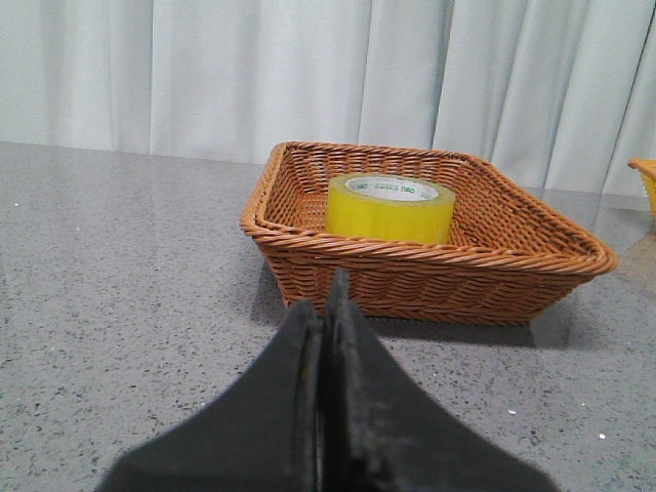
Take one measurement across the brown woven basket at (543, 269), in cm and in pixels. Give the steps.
True size ≈ 23.9 cm
Opposite edges: (242, 216), (614, 254)
Size in pixels = √((614 − 242)² + (254 − 216)²) = 374 px
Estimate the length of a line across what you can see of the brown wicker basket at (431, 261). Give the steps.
True size ≈ 24.0 cm
Opposite edges: (241, 216), (614, 254)
Size in pixels = √((614 − 241)² + (254 − 216)²) = 375 px
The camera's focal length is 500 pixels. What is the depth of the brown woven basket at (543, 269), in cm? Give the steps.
Depth = focal length × true size ÷ size in pixels = 500 × 23.9 ÷ 374 = 32.0 cm
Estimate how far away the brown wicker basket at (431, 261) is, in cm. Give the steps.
Depth = focal length × true size ÷ size in pixels = 500 × 24.0 ÷ 375 = 32.0 cm
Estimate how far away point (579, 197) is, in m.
0.775
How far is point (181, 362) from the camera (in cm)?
28.3
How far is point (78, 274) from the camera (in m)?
0.376
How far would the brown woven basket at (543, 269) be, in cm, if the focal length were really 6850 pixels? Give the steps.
Depth = focal length × true size ÷ size in pixels = 6850 × 23.9 ÷ 374 = 437.7 cm
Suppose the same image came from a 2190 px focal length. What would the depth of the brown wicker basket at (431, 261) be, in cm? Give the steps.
Depth = focal length × true size ÷ size in pixels = 2190 × 24.0 ÷ 375 = 140.2 cm
